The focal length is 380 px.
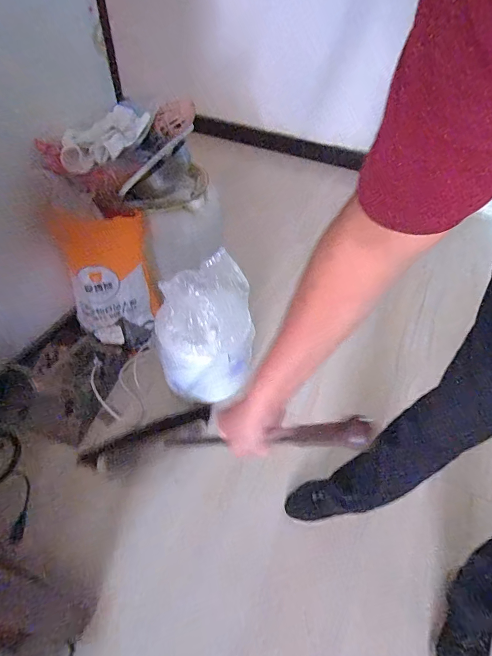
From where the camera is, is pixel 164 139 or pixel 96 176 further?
pixel 164 139

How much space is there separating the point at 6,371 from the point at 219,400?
0.59m

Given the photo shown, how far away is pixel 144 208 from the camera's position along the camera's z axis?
1007mm

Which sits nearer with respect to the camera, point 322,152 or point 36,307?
point 36,307

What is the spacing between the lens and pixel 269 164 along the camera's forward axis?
84.04 inches

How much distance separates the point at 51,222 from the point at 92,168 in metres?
0.17

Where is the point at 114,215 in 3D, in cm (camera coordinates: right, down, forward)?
(-34.0, -29.2, 97.2)

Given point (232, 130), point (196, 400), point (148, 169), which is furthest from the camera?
point (232, 130)

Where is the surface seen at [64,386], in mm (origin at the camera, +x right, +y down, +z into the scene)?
(-524, 170, 1084)

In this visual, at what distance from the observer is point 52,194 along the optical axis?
2.912 ft

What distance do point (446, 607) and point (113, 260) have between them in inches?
43.62

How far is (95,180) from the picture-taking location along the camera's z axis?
91.1cm

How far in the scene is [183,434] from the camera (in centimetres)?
104.1

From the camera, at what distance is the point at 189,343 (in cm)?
92.6

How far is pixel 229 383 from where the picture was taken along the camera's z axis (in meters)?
1.05

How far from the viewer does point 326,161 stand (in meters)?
2.24

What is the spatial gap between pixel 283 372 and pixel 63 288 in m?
0.85

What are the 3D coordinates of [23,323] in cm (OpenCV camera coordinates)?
(-60.6, -1.3, 102.1)

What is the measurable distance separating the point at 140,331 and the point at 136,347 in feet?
0.17

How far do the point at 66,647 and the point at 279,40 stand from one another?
6.163 feet

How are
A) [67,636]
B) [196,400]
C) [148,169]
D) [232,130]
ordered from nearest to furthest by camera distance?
[67,636] < [148,169] < [196,400] < [232,130]

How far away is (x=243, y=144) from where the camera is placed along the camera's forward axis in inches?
82.53

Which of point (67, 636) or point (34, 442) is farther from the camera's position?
point (34, 442)
